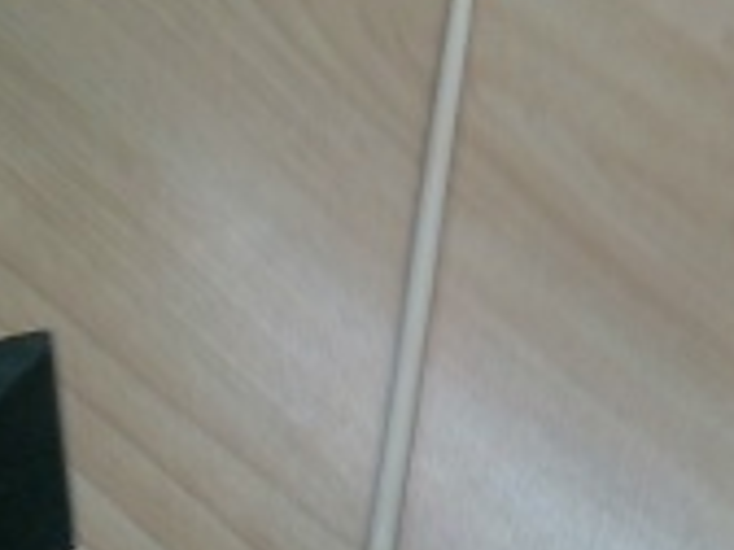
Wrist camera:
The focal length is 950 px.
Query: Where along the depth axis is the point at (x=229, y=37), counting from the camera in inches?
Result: 9.0 in
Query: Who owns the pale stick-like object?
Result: The photo can't tell me that.
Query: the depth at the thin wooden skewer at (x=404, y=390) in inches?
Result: 7.3 in
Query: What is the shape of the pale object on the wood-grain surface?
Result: It is long, thin and straight, like a rod.
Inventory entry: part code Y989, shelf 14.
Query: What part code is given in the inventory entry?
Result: Y989
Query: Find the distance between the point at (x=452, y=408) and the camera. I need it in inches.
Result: 7.2 in
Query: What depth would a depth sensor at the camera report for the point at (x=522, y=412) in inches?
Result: 7.2 in
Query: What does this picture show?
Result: It is a blurry close-up of a thin, pale stick-like object on a wood-grain surface, with part of something dark at the lower left edge.
